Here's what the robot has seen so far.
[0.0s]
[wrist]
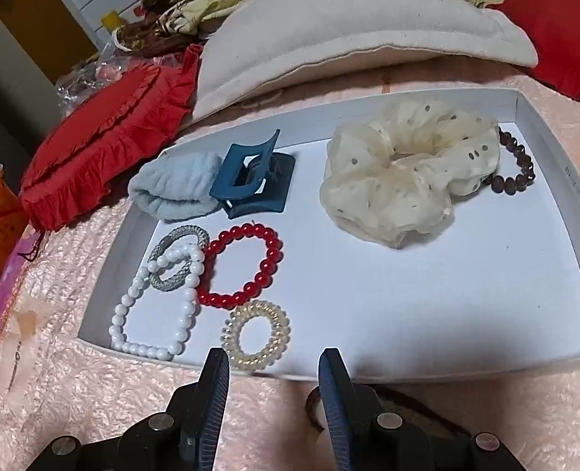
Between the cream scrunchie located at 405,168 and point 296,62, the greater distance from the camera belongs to point 296,62.
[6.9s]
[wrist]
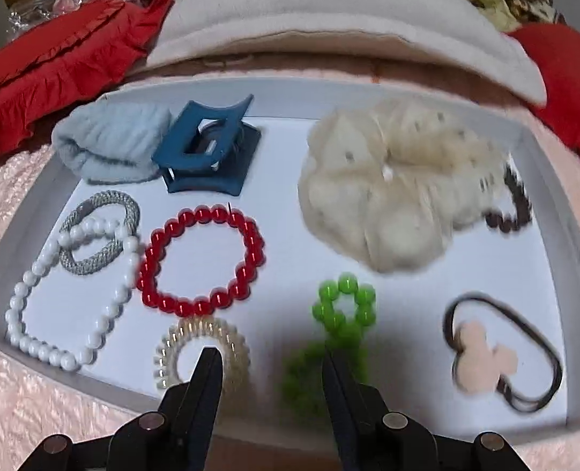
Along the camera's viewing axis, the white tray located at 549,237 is 6.5 inches out.
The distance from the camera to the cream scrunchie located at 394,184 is 5.9 inches.
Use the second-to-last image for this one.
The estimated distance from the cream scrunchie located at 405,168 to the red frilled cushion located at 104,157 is 12.1 inches.
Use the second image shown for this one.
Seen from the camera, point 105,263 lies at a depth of 6.4 inches.
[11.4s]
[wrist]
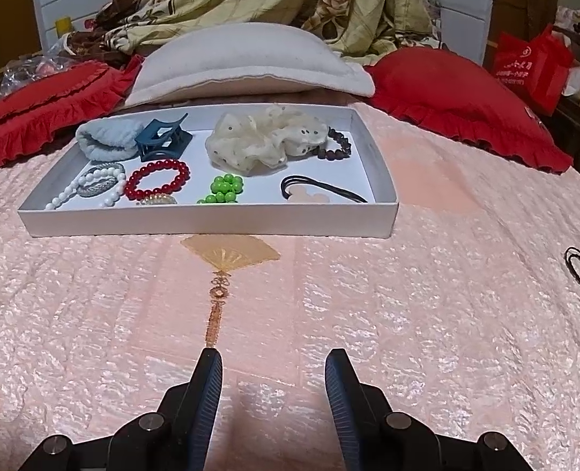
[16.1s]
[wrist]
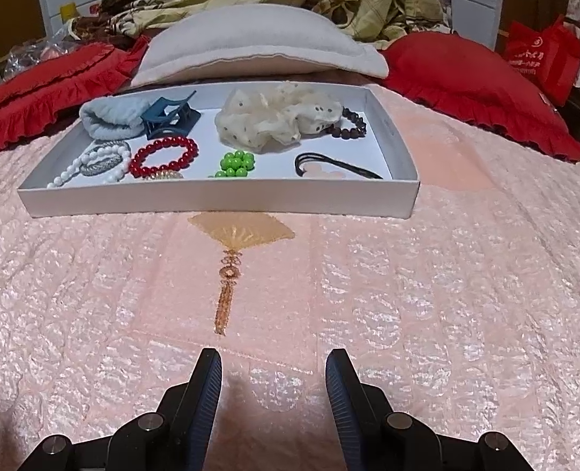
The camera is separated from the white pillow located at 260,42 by 16.4 inches.
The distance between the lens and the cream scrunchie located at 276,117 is 11.6 inches.
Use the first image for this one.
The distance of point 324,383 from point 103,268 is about 8.1 inches.
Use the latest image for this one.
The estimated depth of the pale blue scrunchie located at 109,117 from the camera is 12.5 inches.
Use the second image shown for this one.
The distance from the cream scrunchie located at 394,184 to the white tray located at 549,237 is 4.7 inches.
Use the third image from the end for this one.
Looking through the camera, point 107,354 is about 5.3 inches away.
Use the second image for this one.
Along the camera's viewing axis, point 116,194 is 7.5 inches out.
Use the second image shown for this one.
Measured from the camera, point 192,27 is 10.1 inches away.
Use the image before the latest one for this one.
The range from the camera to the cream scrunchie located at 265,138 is 12.5 inches.
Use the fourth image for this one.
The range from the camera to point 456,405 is 5.4 inches.
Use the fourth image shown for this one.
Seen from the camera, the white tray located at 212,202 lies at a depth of 9.2 inches.
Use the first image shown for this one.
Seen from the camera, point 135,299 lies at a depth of 9.5 inches.
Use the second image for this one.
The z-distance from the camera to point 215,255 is 6.5 inches.
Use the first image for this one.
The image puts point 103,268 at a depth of 9.1 inches.
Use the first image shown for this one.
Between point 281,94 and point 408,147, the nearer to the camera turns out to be point 408,147.
